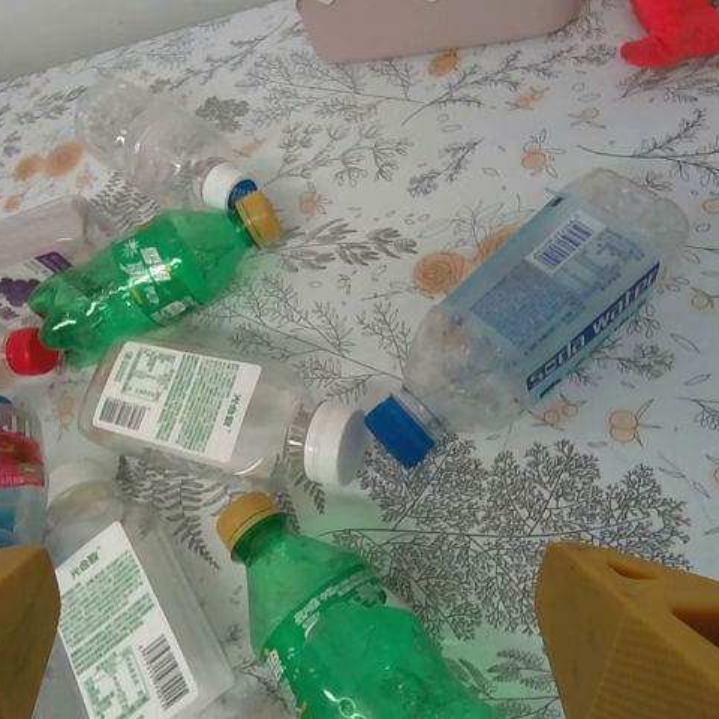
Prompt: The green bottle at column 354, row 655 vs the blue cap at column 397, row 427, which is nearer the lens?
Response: The green bottle

